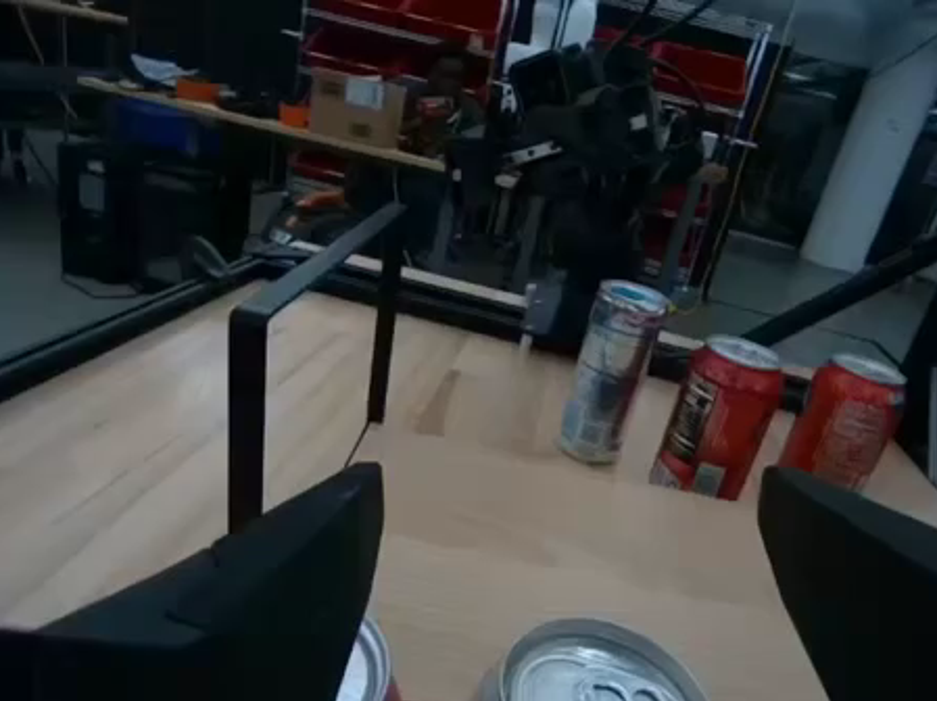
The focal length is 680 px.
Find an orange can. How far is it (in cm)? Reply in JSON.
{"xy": [374, 695], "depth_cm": 15.3}
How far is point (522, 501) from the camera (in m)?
0.380
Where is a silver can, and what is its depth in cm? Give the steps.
Location: (587, 689)
Edge pixels: (481, 685), (695, 685)
Size in pixels = 695 − 481 = 214 px
Real size ≈ 5.6 cm
Distance = focal length × real size / size in pixels = 680 × 5.6 / 214 = 17.8 cm
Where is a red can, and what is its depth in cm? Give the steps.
Location: (727, 405)
Edge pixels: (676, 402), (764, 435)
Size in pixels = √((764 − 676)² + (435 − 402)²) = 94 px
Real size ≈ 6.3 cm
Distance = focal length × real size / size in pixels = 680 × 6.3 / 94 = 45.6 cm
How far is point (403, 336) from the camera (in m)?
0.695
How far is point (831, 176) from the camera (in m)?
4.745
